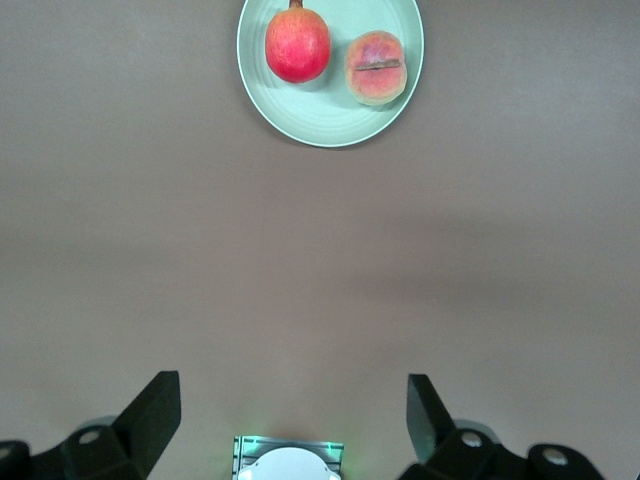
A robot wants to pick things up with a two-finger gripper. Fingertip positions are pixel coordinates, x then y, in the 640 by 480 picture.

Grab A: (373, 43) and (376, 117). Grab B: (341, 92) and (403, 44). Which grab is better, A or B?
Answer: B

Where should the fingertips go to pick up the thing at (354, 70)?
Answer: [[351, 37], [393, 102]]

